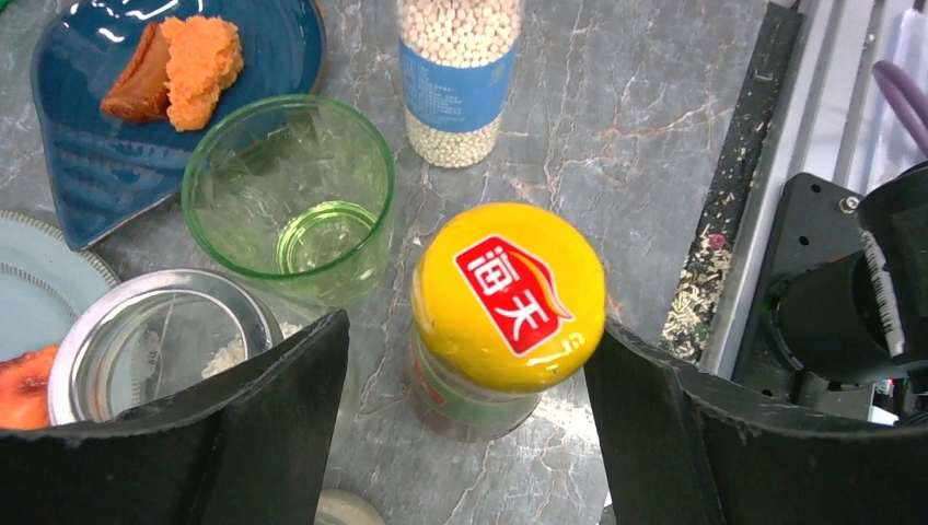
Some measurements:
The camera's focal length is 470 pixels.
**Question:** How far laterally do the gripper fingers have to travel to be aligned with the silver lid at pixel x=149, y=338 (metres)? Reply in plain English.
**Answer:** The lateral shift required before the jaws line up with the silver lid at pixel x=149, y=338 is 0.104 m to the left.

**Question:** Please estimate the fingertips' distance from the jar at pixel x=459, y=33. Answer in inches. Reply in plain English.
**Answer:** The distance separating the jar at pixel x=459, y=33 from the fingertips is 4.8 in.

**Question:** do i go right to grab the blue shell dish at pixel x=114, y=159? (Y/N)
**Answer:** N

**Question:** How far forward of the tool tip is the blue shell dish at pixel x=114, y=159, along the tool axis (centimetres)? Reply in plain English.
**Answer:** The axial distance from the jaws to the blue shell dish at pixel x=114, y=159 is 13.6 cm.

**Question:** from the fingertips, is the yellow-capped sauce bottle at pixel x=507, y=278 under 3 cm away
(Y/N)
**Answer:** N

